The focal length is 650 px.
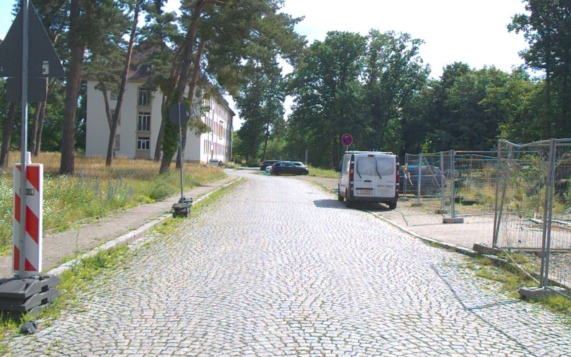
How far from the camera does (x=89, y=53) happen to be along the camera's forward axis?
3061cm

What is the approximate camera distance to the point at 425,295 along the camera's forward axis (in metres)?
7.86

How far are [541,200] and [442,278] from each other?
15.8 metres

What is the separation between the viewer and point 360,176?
2348cm

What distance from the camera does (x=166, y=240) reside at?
41.3 ft

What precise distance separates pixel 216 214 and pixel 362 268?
9.02m

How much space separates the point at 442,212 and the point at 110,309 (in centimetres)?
1665

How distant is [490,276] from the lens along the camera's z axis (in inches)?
390

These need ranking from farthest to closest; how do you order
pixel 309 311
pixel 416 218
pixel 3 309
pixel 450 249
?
1. pixel 416 218
2. pixel 450 249
3. pixel 309 311
4. pixel 3 309

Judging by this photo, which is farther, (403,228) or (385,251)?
(403,228)

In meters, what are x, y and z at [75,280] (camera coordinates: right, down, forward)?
(-2.65, 1.22, 8.28)

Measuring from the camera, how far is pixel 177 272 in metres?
8.91

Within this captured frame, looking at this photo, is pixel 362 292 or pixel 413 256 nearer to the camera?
pixel 362 292

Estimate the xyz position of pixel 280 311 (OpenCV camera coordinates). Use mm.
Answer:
(-52, 1304, 6747)

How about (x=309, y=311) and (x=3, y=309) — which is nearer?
(x=3, y=309)

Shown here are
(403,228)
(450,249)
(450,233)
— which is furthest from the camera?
(403,228)

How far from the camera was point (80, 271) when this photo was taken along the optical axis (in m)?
8.81

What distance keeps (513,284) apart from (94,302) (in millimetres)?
5661

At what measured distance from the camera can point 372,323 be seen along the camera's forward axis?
6301mm

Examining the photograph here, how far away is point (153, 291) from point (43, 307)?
151 centimetres

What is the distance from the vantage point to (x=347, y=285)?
27.3 feet

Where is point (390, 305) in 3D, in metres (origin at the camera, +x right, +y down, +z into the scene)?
(1.15, 1.33, 7.16)

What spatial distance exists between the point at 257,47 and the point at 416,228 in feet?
68.1
